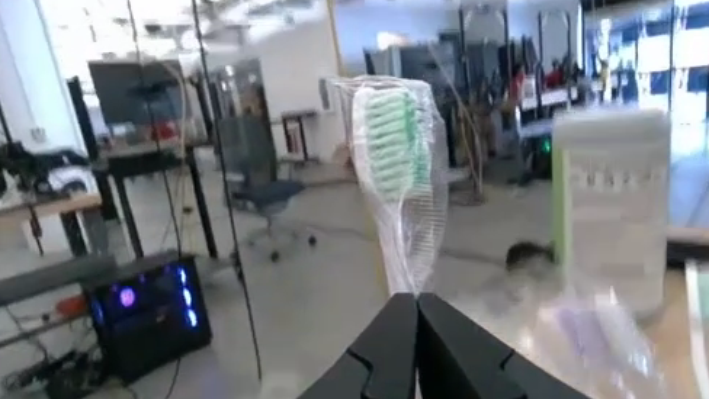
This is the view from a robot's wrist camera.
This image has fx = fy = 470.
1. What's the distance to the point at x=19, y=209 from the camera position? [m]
Around 2.10 m.
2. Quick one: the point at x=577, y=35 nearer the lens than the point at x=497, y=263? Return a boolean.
False
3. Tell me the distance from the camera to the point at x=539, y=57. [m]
Around 5.06 m.
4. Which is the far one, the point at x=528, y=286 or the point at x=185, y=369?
The point at x=185, y=369.
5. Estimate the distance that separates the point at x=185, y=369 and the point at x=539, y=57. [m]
Around 4.63 m.
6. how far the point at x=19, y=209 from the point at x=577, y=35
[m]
Around 5.13 m.
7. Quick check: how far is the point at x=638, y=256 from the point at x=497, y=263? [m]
Around 2.58 m.
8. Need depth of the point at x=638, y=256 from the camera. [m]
Around 0.44 m.
